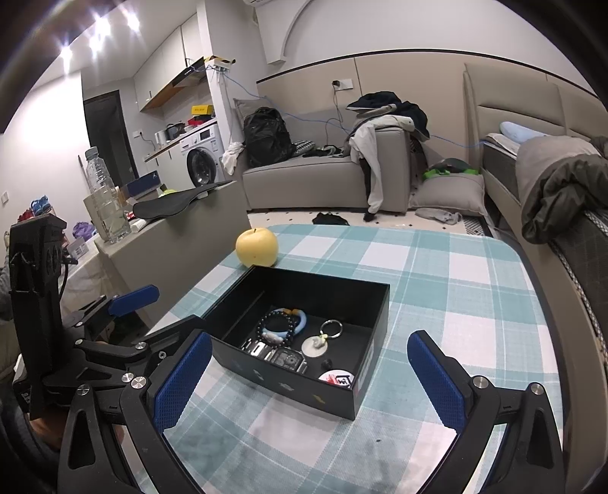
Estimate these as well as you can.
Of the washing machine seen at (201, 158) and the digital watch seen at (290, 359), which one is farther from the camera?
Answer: the washing machine
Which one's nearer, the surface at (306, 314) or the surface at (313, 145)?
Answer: the surface at (306, 314)
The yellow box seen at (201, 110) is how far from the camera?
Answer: 170.3 cm
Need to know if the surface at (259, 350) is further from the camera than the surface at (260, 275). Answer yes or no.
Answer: no
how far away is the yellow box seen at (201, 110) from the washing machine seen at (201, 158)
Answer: 50.3 cm
